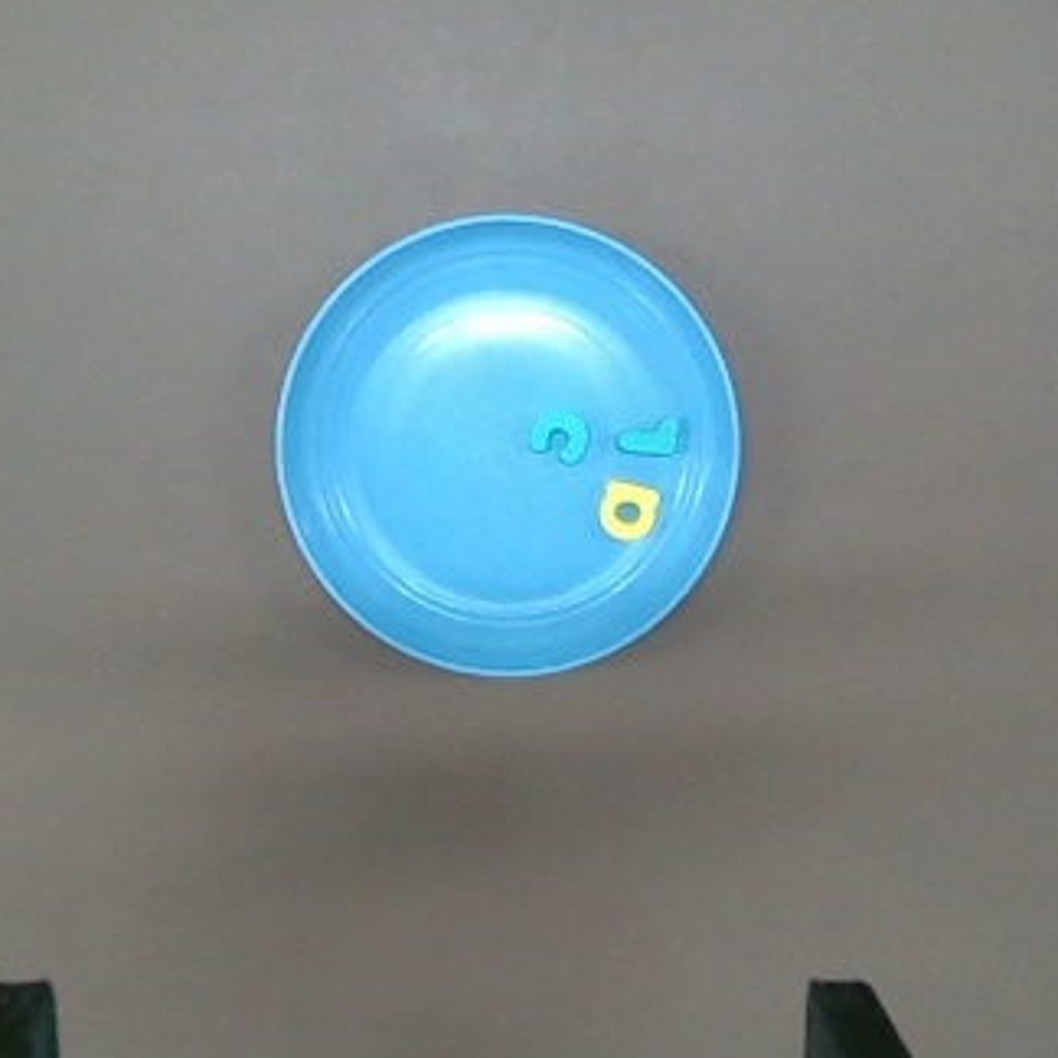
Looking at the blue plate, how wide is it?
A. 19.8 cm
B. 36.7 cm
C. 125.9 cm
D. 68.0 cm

A. 19.8 cm

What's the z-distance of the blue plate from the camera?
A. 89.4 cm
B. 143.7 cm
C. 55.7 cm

C. 55.7 cm

